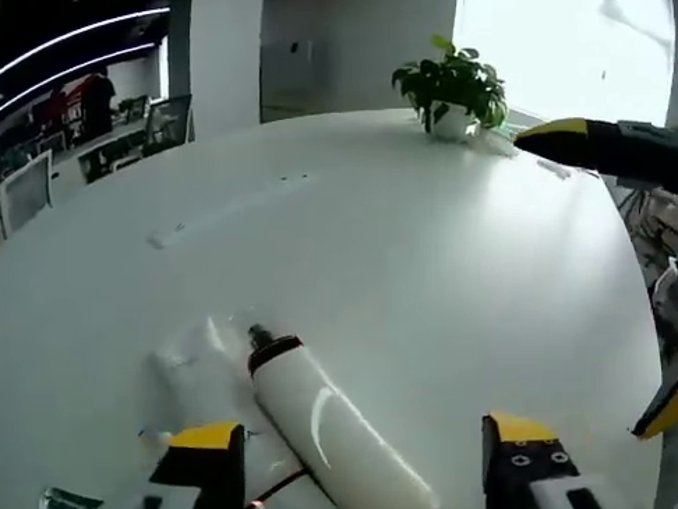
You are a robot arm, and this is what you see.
| farther from camera (the point at (x=435, y=175) vs the point at (x=170, y=89)) | the point at (x=170, y=89) |
| depth of the point at (x=320, y=134) | 794mm |
| the point at (x=288, y=456) distance from the point at (x=438, y=364) | 128mm |
| Distance (the point at (x=257, y=69), the point at (x=410, y=123)) | 2157mm |
